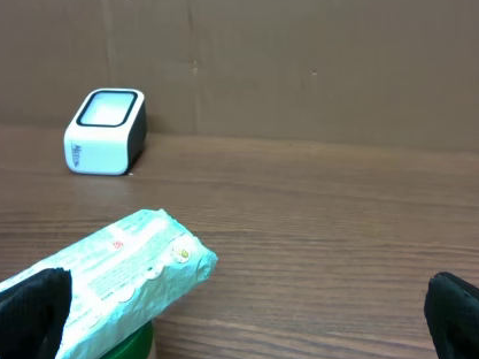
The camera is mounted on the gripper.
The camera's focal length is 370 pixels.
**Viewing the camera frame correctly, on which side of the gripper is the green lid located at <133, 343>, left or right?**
left

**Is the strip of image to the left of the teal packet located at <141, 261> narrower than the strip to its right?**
yes

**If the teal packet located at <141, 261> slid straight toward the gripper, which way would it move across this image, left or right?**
right

